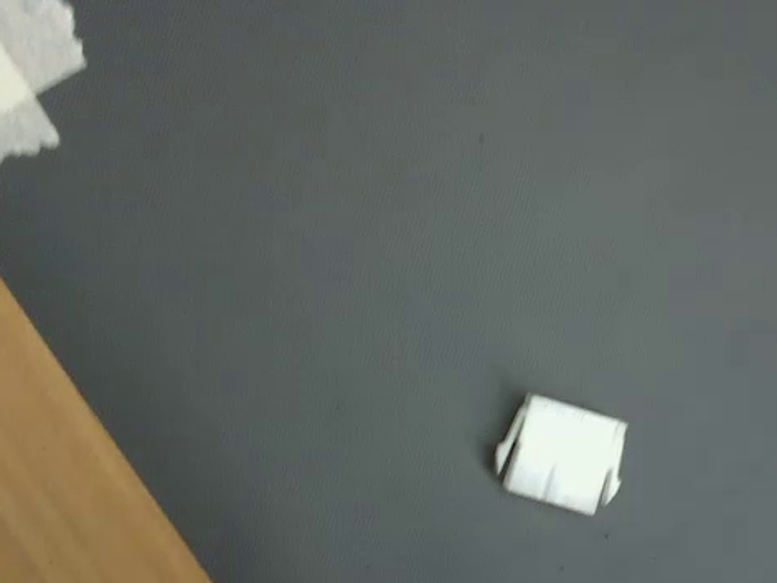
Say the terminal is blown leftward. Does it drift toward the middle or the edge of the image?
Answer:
the middle
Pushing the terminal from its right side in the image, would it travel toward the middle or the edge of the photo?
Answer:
the middle
